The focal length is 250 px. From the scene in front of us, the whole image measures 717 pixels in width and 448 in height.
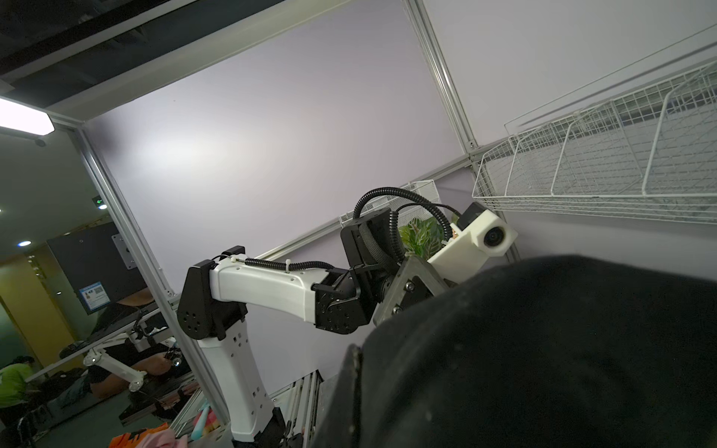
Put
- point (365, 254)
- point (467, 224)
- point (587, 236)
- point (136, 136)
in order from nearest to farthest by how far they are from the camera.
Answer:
point (467, 224) < point (365, 254) < point (587, 236) < point (136, 136)

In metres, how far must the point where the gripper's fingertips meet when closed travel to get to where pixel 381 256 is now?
0.186

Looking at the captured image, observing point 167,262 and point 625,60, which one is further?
point 167,262

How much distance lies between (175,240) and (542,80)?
969 millimetres

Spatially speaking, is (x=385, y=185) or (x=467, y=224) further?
(x=385, y=185)

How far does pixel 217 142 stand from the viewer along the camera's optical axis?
0.722 m

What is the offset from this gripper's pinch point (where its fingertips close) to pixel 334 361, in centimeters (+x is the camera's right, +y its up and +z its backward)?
(-8.5, -38.3, -71.6)

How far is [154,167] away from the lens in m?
0.709

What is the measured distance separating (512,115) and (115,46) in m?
2.466

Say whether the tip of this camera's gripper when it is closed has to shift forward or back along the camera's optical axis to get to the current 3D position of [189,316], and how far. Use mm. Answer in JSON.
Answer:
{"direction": "forward", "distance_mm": 298}

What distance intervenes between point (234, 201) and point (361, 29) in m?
0.601

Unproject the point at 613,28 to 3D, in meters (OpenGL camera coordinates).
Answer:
(0.346, 0.241, -0.342)

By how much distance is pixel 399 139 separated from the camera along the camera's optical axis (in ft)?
2.553

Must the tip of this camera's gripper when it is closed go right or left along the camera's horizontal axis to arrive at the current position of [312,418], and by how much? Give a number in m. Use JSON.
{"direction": "left", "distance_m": 0.121}

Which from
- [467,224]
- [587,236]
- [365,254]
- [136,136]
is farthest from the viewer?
[136,136]

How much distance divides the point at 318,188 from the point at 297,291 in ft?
1.538

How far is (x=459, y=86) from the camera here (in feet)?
2.410

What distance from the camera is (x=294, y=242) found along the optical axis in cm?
75.5

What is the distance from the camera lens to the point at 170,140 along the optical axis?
708 millimetres

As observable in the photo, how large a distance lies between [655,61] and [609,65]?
5.5 centimetres

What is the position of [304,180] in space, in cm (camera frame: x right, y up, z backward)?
(-16.8, 10.6, -75.7)

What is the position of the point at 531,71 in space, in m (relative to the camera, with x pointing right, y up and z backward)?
(0.334, 0.266, -0.490)

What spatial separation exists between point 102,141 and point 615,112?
114.1 centimetres

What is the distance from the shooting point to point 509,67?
1.772ft

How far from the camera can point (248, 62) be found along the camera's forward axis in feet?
2.342

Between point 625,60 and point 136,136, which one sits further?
point 136,136

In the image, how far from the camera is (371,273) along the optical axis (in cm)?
29.2
